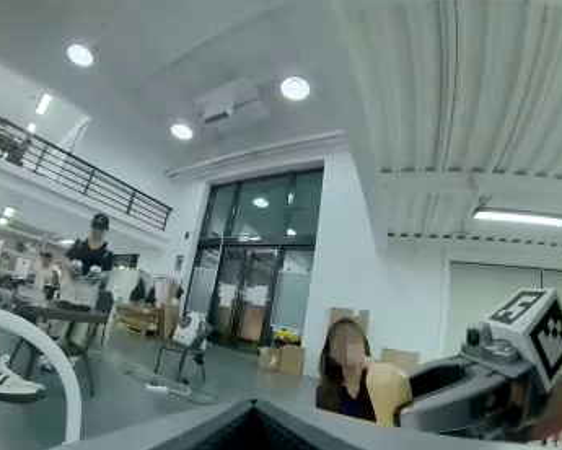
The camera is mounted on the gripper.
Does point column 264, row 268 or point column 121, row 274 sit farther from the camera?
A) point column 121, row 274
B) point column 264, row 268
A

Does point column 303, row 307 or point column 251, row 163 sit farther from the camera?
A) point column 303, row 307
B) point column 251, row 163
B

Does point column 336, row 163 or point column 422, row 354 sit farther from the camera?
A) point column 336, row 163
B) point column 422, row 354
A

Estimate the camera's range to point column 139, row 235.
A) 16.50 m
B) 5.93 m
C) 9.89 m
B

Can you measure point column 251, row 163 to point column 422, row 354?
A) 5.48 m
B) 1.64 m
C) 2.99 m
A

